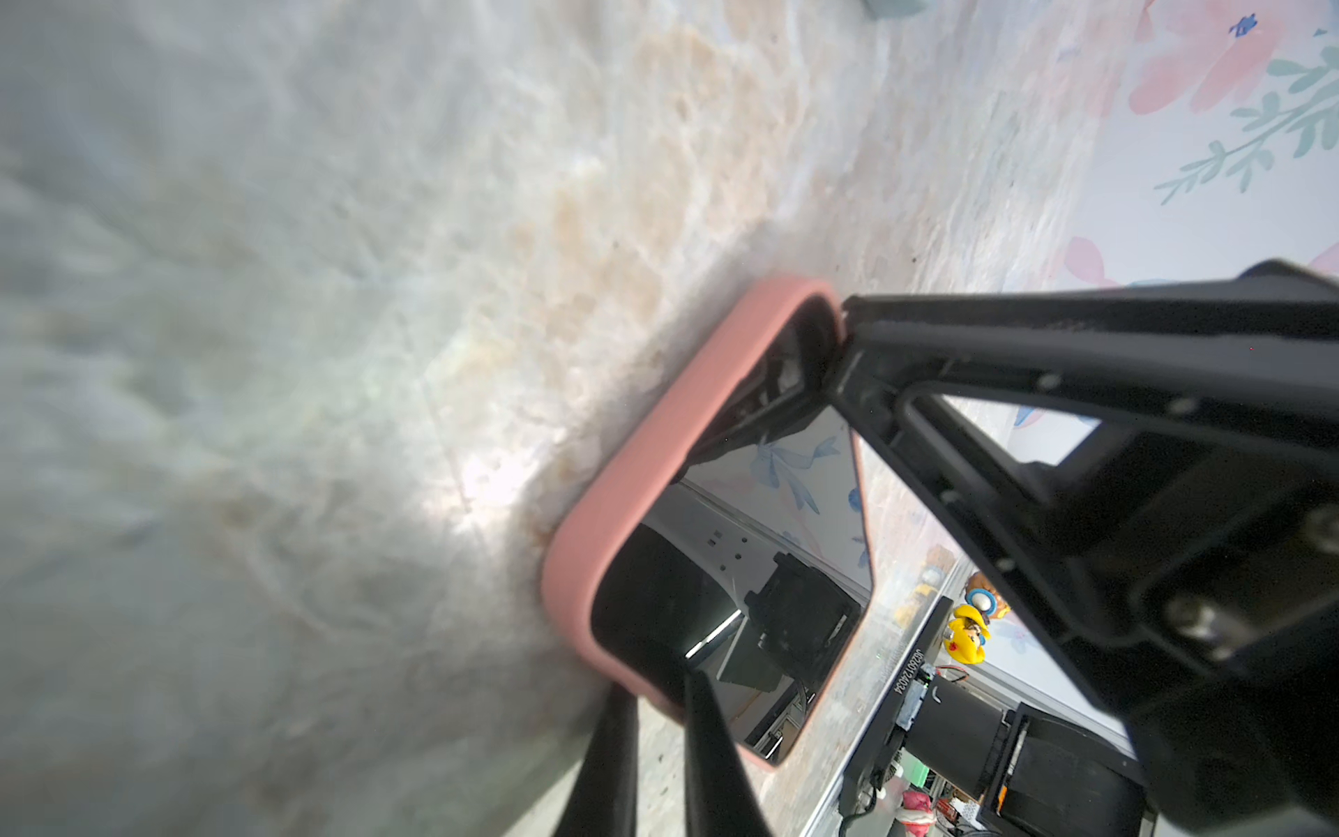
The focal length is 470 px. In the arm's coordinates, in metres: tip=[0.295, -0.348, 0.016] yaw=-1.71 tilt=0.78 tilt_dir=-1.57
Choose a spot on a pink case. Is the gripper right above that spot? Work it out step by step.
Pink case: pixel (637, 464)
Where the gripper would land: (633, 681)
Error right in the image ≈ -0.005 m
Error up in the image ≈ 0.051 m
Image right, in the arm's axes = (cos(yaw), sin(yaw)) = (cos(-1.71), sin(-1.71)) = (-0.139, -0.990)
Image up, in the arm's axes = (-sin(yaw), cos(yaw)) = (0.990, -0.139)
Move = error right · image right + error up · image up = -0.005 · (-0.139, -0.990) + 0.051 · (0.990, -0.139) = (0.051, -0.002) m
New position = tip + move = (0.295, -0.348) + (0.051, -0.002) = (0.346, -0.350) m
Length of the move = √(0.051² + (-0.002)²) = 0.051 m
Lined up (within 0.02 m)? 0.051 ≥ 0.02, so no
